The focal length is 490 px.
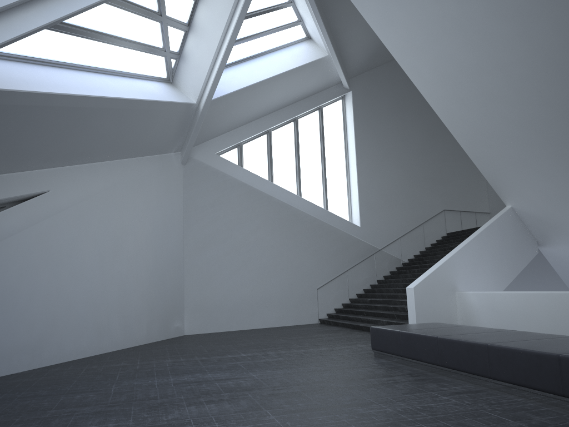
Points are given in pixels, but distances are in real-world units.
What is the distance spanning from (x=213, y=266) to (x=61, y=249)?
21.2 feet

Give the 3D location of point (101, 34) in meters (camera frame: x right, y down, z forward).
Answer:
(-4.05, -3.96, 10.92)

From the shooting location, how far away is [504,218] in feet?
51.4

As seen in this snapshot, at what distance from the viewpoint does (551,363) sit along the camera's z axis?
537cm

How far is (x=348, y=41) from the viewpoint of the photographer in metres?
18.5

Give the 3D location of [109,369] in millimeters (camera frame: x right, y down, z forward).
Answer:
(-3281, 2926, 9251)

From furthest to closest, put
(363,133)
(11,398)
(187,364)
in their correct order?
(363,133)
(187,364)
(11,398)

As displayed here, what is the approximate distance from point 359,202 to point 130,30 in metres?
11.7

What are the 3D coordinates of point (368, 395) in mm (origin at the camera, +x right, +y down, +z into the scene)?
(1072, 2311, 6276)

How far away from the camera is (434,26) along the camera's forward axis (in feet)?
36.3

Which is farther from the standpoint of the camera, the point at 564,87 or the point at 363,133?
the point at 363,133

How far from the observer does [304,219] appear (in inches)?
740

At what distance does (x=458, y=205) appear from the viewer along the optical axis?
77.6 ft

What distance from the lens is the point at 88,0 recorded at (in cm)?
794

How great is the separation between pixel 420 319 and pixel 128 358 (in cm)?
689

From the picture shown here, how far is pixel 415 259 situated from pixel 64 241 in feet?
47.4

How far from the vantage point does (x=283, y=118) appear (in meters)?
19.0

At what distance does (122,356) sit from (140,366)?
1771 mm

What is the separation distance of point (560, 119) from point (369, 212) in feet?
33.9

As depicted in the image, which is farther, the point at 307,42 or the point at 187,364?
the point at 307,42

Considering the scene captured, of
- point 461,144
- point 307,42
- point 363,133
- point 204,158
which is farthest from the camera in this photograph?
point 363,133

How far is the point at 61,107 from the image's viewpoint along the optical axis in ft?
32.0

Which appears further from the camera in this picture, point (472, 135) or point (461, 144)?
point (461, 144)
